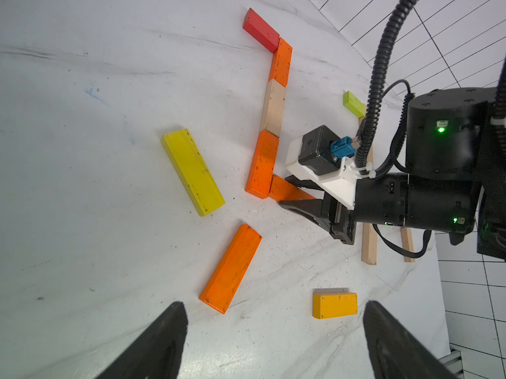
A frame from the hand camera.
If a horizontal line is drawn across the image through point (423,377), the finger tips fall above it.
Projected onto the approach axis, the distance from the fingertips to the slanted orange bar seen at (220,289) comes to 9.1 centimetres.
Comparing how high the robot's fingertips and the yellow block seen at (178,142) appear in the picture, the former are lower.
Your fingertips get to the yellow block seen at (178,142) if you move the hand 9.5 centimetres to the left, 2.9 centimetres up and 15.8 centimetres forward.
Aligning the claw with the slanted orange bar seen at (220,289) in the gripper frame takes 5.1 centimetres to the left and 9.9 centimetres down.
